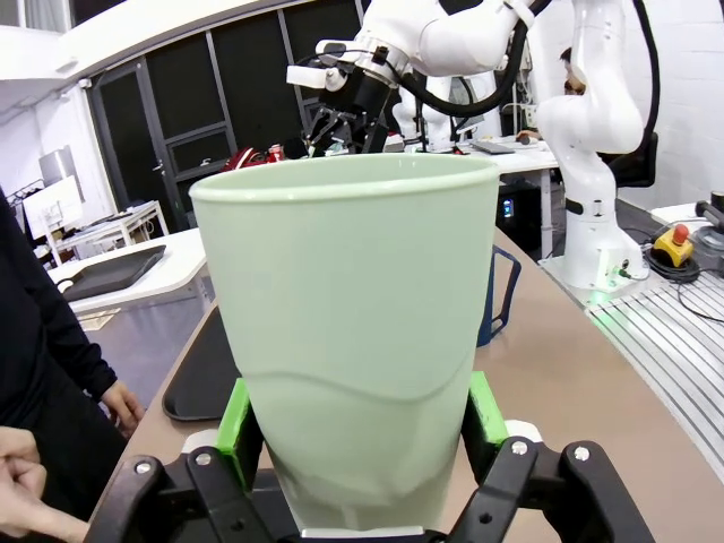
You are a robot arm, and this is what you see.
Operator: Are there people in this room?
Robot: Yes, there are.
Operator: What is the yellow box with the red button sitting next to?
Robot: It is next to the base of the white robot arm.
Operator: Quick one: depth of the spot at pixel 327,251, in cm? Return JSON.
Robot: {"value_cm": 7.2}
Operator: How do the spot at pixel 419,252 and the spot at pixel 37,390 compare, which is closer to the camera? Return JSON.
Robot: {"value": "spot at pixel 419,252"}
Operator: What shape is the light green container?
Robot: It is a round, open-topped cup shape that narrows towards the bottom.
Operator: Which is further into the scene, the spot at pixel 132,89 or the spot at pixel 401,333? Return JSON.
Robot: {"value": "spot at pixel 132,89"}
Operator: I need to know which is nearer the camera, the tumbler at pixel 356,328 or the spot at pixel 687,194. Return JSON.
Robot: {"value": "tumbler at pixel 356,328"}
